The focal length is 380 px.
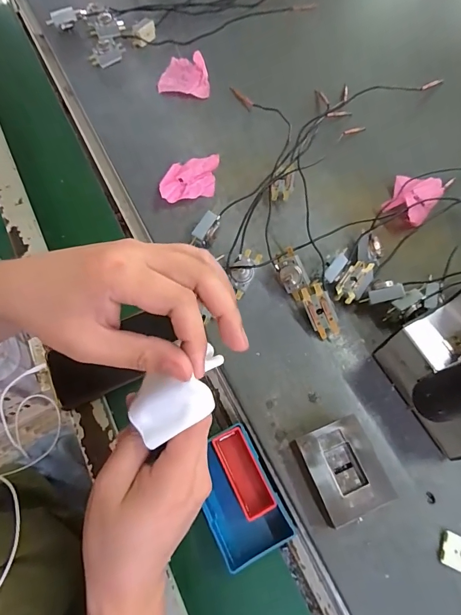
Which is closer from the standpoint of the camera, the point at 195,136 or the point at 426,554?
the point at 426,554

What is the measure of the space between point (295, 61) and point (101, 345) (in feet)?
2.257

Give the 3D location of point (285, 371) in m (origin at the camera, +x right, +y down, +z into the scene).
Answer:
(0.060, 0.070, 0.415)

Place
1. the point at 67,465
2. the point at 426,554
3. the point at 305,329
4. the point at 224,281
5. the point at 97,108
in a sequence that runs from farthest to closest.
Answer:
the point at 97,108 → the point at 67,465 → the point at 305,329 → the point at 426,554 → the point at 224,281

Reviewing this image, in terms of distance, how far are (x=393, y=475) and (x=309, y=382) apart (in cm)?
11.8

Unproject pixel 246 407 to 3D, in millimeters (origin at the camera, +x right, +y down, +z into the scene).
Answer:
(17, 105, 399)

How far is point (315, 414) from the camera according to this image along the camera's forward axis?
39.4 cm

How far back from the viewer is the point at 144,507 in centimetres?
21.1

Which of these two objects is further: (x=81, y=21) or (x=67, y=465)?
(x=81, y=21)

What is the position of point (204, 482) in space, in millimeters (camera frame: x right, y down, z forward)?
(-16, 108, 233)

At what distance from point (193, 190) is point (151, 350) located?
13.37 inches

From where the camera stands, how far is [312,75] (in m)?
0.689

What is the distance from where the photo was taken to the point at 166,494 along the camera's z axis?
21.2 cm

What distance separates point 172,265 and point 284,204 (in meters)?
0.329

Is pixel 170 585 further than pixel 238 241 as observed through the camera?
No

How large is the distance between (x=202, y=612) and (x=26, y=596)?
154mm

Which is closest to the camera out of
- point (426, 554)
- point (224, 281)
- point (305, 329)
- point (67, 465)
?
point (224, 281)

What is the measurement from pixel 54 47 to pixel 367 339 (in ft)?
2.188

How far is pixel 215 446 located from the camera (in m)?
0.383

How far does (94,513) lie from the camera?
0.720ft

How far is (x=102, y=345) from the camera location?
20.6 centimetres

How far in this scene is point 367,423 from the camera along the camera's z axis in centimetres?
39.4

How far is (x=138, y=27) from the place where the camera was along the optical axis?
598 mm
